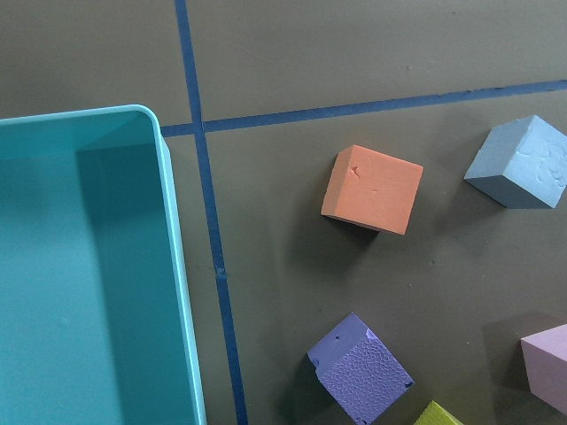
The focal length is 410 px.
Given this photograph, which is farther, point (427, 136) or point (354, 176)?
point (427, 136)

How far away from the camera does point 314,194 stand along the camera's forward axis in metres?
0.391

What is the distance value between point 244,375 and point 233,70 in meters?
0.285

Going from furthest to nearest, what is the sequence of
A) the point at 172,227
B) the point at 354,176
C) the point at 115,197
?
the point at 115,197 → the point at 354,176 → the point at 172,227

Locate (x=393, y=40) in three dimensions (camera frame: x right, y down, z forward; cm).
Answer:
(10.6, -16.8, 39.6)

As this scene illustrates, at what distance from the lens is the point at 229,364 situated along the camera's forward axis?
386 millimetres

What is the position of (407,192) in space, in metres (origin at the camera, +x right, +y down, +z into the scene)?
(0.103, -0.019, 0.342)

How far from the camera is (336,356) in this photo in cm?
34.8

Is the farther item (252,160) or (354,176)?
(252,160)

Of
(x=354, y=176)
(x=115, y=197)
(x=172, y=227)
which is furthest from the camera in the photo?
(x=115, y=197)

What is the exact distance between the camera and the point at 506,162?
35.5 centimetres

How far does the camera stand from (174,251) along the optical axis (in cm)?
27.8

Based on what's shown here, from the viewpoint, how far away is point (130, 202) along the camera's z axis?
369 millimetres

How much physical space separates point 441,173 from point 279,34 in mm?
205

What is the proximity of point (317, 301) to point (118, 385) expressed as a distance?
7.76 inches

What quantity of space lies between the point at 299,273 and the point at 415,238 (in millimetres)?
120

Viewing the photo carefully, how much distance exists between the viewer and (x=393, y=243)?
1.321 ft

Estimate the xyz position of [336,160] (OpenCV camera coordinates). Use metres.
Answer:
(0.049, -0.051, 0.387)

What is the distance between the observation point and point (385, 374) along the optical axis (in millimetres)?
343

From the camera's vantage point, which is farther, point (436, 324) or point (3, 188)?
point (436, 324)

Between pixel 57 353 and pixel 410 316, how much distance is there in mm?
330

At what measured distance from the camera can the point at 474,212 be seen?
41.2 cm

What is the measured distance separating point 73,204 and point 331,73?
0.868 ft
